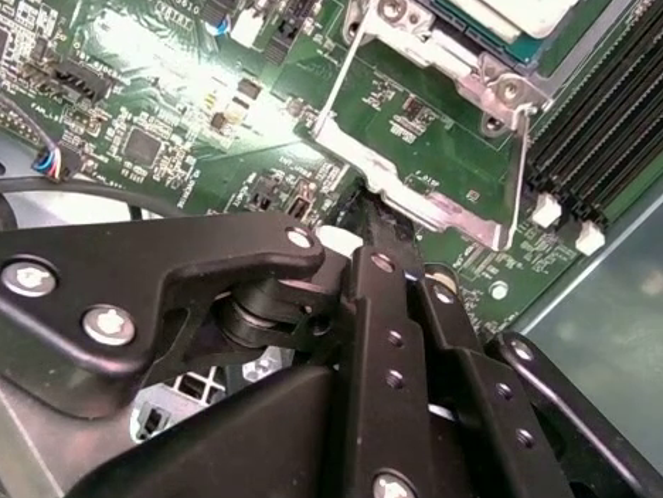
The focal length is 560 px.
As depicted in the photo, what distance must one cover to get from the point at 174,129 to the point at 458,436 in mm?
151

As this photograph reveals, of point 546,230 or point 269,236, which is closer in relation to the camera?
point 269,236

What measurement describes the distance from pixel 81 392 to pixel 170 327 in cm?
3.1

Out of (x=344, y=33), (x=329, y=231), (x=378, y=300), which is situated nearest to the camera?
(x=378, y=300)

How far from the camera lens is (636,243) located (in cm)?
19.9

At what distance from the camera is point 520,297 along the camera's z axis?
0.230 m

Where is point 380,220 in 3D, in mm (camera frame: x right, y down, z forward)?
(14, -8, 159)

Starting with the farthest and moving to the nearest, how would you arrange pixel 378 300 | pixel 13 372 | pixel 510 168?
pixel 510 168 > pixel 378 300 > pixel 13 372

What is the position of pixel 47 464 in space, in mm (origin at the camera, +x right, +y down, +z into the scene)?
(-34, 25, 65)

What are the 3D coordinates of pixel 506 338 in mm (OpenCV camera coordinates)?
(40, 20, 128)

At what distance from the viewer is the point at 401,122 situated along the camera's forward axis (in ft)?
0.643

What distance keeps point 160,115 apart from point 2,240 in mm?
131

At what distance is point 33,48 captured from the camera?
186 millimetres

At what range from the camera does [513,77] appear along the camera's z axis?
0.180 metres

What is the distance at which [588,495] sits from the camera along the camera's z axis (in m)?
0.104

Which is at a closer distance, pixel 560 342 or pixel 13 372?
pixel 13 372

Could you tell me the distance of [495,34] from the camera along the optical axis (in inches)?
6.87

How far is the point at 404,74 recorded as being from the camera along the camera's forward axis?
0.188m

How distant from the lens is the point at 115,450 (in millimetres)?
71

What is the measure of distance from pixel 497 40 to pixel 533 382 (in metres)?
0.111

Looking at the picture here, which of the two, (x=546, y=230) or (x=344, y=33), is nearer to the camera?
(x=344, y=33)

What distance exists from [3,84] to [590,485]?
0.696 ft
